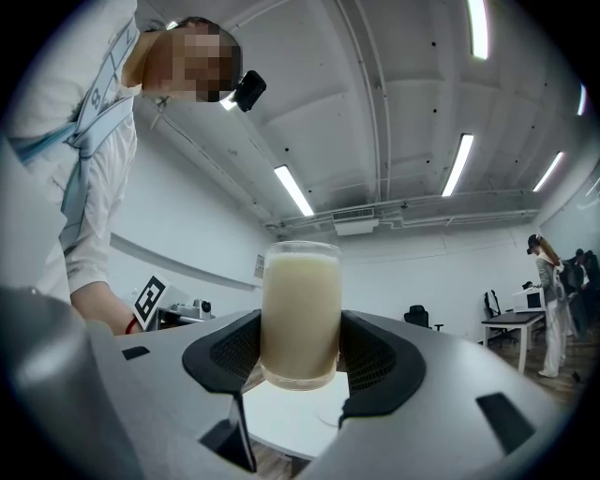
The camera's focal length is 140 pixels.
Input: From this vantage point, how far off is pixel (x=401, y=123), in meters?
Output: It's 1.593 meters away.
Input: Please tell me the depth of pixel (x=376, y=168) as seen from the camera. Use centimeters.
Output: It's roughly 227.7 centimeters from the lens.
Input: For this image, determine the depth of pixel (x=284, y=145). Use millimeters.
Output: I'd estimate 2118 millimeters.
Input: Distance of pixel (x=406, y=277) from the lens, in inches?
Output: Roughly 104.6 inches from the viewpoint.
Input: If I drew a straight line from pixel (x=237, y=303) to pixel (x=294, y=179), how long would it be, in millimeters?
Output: That's roughly 2645 millimeters.
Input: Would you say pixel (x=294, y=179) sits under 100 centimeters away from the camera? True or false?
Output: False.
